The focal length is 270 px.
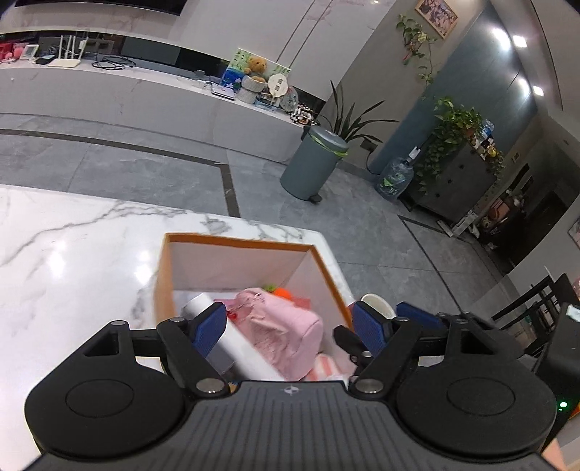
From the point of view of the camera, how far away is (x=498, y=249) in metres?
3.670

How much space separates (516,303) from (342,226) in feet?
6.442

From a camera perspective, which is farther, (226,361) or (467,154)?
(467,154)

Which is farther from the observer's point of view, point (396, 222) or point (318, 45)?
point (396, 222)

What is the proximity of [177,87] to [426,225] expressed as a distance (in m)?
2.482

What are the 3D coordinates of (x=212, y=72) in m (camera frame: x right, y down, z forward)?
(-0.492, -1.076, 1.407)

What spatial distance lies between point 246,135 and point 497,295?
3012 millimetres

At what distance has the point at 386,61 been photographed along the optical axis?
158.1cm

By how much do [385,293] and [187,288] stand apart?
1188 millimetres

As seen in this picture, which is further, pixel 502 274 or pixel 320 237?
pixel 502 274

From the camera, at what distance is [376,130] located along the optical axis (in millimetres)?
2061

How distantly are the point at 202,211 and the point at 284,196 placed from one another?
55.0cm

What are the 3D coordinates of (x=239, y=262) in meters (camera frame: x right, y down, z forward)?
(-0.065, 0.025, 0.342)

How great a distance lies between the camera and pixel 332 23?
1.294 m

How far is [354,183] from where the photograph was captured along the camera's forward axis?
2.224 meters

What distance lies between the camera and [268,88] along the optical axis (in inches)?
58.31

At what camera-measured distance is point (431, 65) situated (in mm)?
1642

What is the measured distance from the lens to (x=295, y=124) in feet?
5.191

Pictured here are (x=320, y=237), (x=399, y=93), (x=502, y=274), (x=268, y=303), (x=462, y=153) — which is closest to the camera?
(x=268, y=303)

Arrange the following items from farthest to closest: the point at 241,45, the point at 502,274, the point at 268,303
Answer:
the point at 502,274 → the point at 241,45 → the point at 268,303

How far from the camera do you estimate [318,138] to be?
1.337m

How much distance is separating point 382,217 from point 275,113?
1.122m

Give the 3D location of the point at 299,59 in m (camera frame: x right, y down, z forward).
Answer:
(0.057, -1.187, 1.459)
